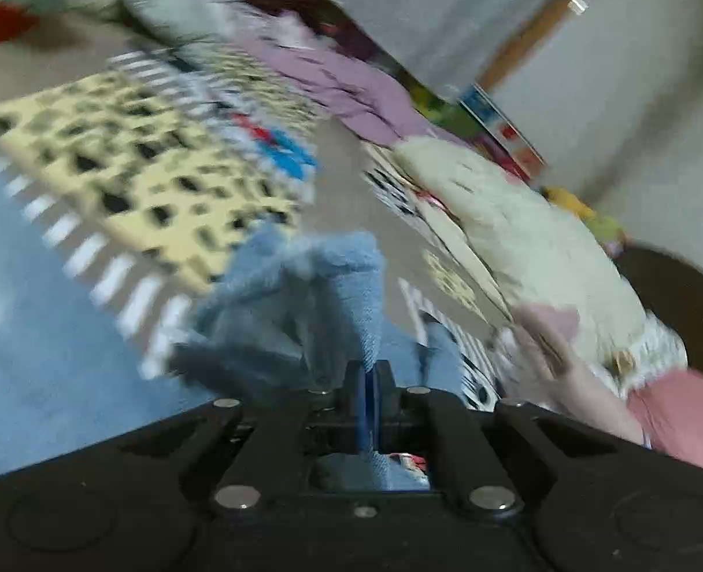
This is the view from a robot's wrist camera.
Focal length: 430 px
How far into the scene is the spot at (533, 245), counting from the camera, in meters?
0.907m, roughly.
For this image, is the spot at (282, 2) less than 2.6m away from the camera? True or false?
True.
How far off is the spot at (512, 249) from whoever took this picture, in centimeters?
90.3cm.
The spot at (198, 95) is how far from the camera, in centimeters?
It's 54.5cm away.
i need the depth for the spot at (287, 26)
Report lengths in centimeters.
Looks like 106.5cm.
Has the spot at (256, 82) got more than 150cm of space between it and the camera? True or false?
False.
